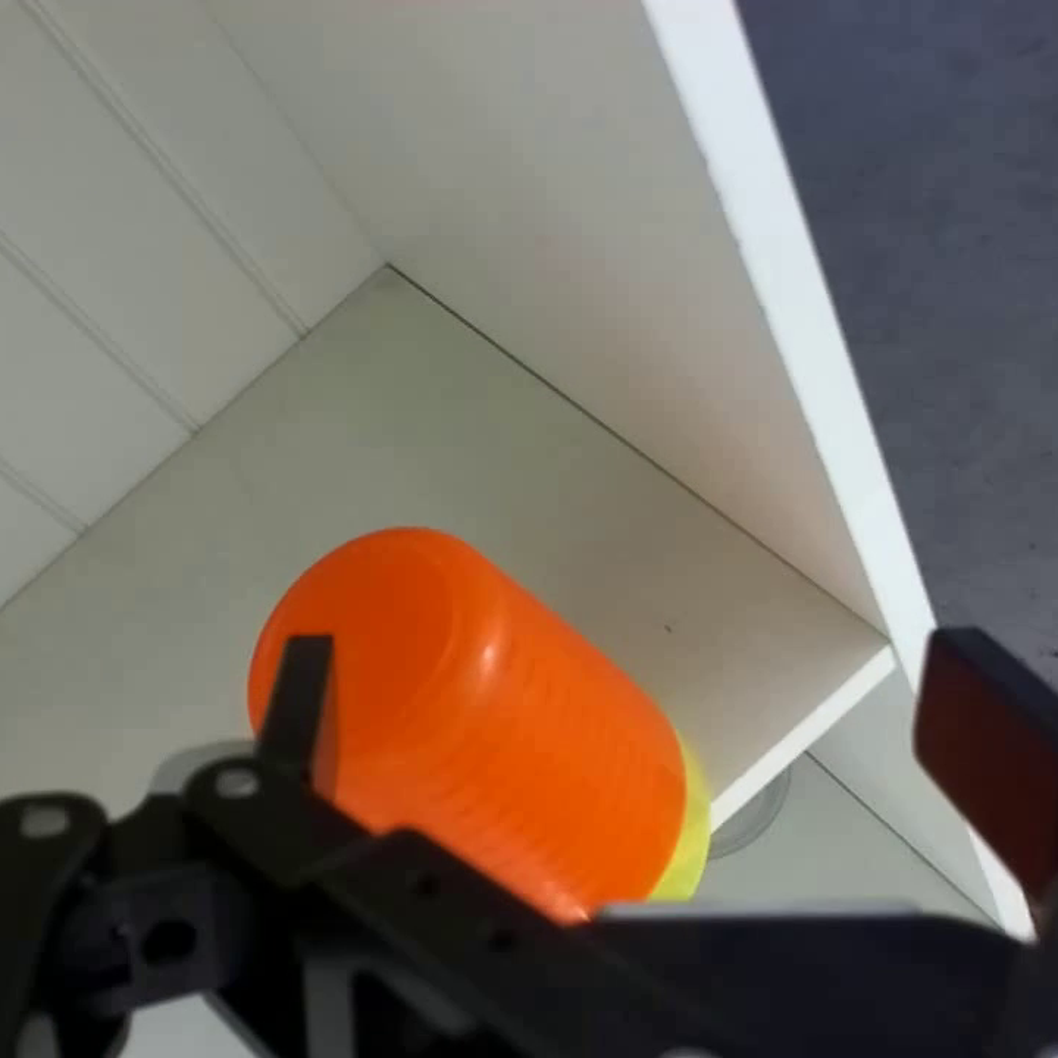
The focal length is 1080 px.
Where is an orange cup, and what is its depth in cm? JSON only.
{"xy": [512, 754], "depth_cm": 20.0}
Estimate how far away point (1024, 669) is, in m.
0.14
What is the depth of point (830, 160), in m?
2.75
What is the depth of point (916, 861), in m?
0.48
